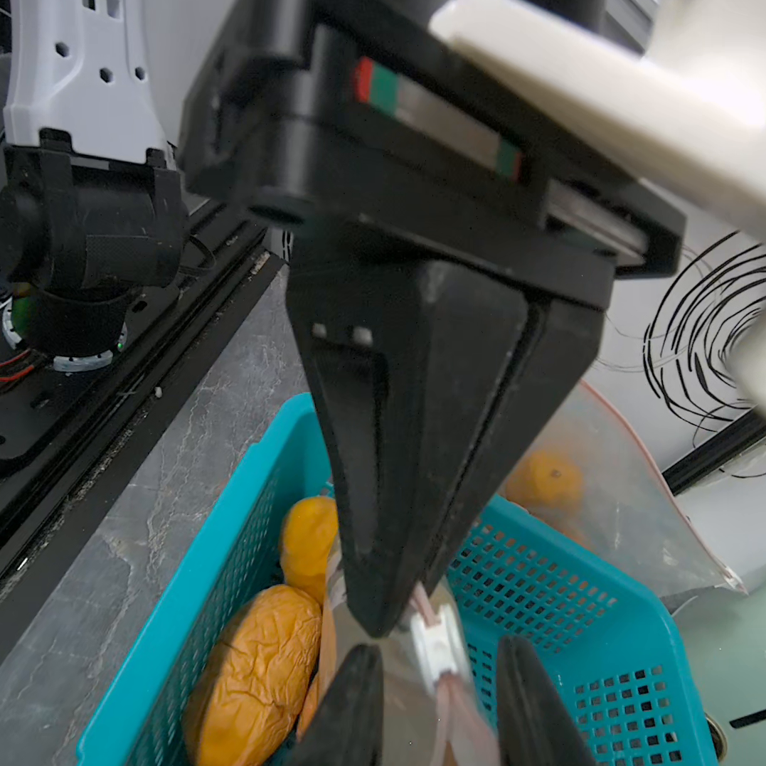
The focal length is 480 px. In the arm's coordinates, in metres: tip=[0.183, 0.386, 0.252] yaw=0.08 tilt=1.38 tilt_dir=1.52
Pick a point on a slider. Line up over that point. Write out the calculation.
Slider: pixel (437, 646)
Spot straight below the gripper: (441, 662)
Offset right in the picture ≈ -0.005 m
Offset up in the picture ≈ 0.000 m
Picture right, in the arm's axes = (cos(yaw), sin(yaw)) = (cos(0.08), sin(0.08)) = (0.997, 0.080)
Picture up, in the arm's axes = (-sin(yaw), cos(yaw)) = (-0.080, 0.997)
Move = offset right × picture right + offset up × picture up = -0.005 × (0.997, 0.080) + 0.000 × (-0.080, 0.997) = (-0.005, 0.000) m
Goal = tip + move = (0.183, 0.386) + (-0.005, 0.000) = (0.178, 0.386) m
Distance to move = √((-0.005)² + 0.000²) = 0.005 m
Lined up already (within 0.02 m)? 0.005 < 0.02, so yes
